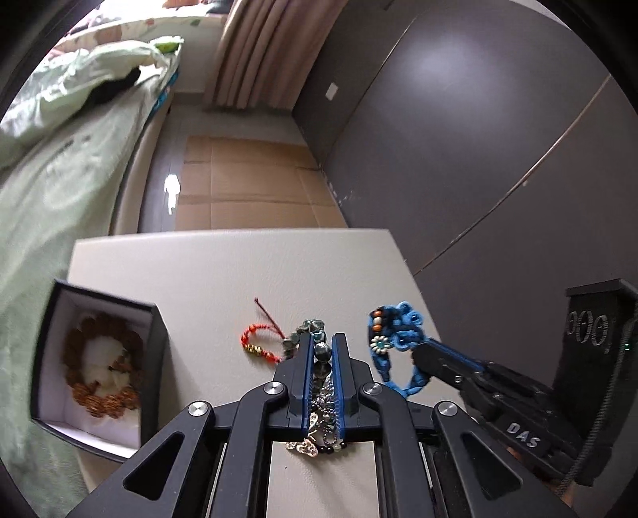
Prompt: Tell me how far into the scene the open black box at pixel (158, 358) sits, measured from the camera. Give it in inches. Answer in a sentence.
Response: In this image, the depth of the open black box at pixel (158, 358) is roughly 6.0 in.

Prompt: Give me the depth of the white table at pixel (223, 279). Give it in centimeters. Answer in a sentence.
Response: The z-distance from the camera to the white table at pixel (223, 279) is 23.3 cm.

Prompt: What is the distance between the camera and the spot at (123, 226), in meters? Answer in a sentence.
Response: The z-distance from the camera to the spot at (123, 226) is 0.398 m.

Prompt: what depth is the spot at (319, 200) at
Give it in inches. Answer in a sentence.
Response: The estimated depth of the spot at (319, 200) from the camera is 41.6 in.

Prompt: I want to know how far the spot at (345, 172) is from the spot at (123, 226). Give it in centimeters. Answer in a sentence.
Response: In the real scene, the spot at (345, 172) and the spot at (123, 226) are separated by 89.0 cm, point to point.

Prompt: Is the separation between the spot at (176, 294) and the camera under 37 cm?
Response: Yes.

